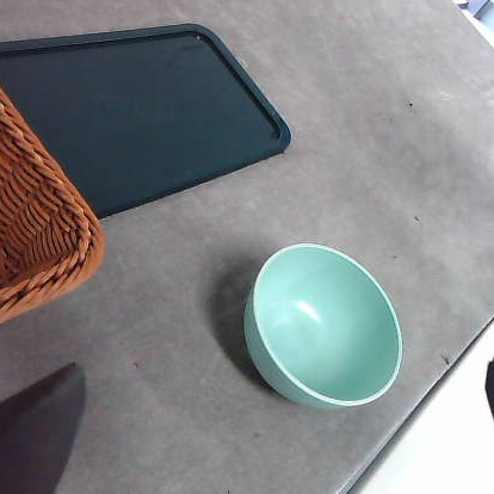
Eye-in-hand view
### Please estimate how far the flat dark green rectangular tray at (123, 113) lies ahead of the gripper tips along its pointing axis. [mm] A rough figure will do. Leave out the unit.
349

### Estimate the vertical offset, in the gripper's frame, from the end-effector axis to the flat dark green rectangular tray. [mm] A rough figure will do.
up 16

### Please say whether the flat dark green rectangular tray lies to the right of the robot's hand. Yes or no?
No.

